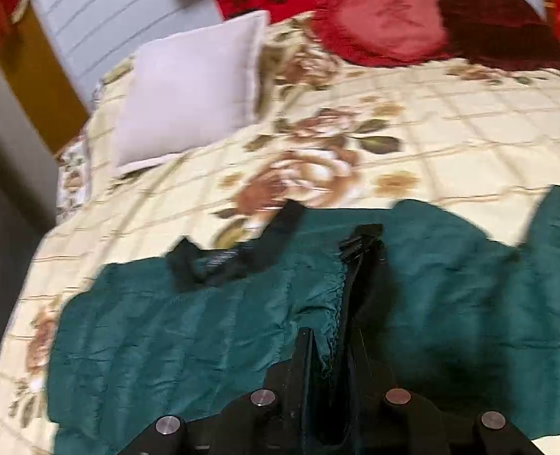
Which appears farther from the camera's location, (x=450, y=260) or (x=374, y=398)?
(x=450, y=260)

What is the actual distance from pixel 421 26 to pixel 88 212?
1.016 metres

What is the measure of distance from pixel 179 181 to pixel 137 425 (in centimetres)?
43.9

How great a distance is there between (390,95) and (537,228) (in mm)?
442

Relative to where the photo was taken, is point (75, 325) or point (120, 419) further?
point (75, 325)

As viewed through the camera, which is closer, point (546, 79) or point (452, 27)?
point (546, 79)

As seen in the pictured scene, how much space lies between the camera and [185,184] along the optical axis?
539 millimetres

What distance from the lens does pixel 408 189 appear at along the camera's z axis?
32.1cm

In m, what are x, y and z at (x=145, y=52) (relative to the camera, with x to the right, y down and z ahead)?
(-0.393, -0.497, 0.708)

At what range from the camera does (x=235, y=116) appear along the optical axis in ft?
2.137

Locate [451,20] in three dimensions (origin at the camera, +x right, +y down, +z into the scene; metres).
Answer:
(0.463, -0.626, 0.645)

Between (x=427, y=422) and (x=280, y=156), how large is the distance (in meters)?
0.450

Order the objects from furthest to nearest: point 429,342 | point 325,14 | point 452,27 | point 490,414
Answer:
point 325,14
point 452,27
point 429,342
point 490,414

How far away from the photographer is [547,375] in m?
0.107

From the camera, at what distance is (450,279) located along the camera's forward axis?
0.622ft

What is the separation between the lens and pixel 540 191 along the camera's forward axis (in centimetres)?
24.5

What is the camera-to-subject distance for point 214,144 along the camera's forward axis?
2.056 feet

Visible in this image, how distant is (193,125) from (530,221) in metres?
0.651

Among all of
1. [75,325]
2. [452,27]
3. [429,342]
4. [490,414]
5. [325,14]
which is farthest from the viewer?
[325,14]

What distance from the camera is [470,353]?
145mm

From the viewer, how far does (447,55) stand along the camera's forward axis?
674 mm

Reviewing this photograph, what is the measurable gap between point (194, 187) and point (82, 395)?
0.369m

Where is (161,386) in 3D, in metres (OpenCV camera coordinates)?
(-0.110, 0.136, 0.232)
